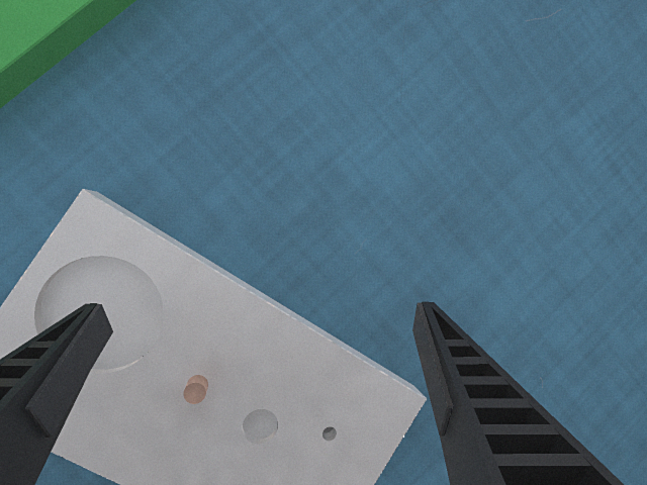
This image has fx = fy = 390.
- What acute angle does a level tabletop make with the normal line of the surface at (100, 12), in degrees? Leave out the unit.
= 0
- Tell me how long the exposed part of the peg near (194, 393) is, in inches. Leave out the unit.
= 0.3
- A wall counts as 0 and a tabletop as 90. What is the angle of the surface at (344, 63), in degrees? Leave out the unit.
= 90
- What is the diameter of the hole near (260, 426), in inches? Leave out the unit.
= 0.5
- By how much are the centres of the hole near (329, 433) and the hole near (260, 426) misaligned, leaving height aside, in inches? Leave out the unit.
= 1.1
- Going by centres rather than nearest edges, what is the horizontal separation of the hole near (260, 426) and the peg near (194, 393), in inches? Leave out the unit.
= 1.1
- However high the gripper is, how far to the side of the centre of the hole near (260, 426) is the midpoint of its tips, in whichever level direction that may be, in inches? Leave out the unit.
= 1.9
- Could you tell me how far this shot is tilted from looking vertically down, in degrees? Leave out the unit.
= 11
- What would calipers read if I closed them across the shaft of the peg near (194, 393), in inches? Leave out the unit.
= 0.3
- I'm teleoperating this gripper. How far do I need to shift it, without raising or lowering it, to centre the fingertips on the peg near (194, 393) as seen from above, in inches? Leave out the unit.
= 1.5
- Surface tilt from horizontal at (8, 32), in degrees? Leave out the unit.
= 0
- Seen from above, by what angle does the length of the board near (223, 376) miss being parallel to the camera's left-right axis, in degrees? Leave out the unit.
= 33
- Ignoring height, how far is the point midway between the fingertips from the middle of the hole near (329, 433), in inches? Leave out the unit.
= 2.4
